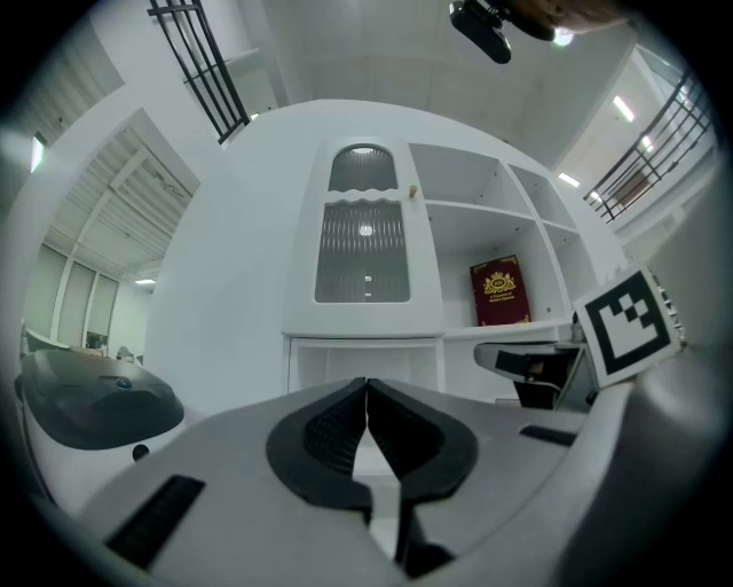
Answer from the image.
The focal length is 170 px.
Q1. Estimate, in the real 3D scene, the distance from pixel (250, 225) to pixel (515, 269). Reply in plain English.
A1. About 43.3 inches, straight-line.

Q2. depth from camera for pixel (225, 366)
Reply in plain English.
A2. 21.1 inches from the camera.

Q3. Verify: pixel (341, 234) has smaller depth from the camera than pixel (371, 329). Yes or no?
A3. no

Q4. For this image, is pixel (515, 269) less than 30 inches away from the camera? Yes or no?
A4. yes

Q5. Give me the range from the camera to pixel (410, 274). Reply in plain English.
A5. Roughly 12.8 inches from the viewpoint.

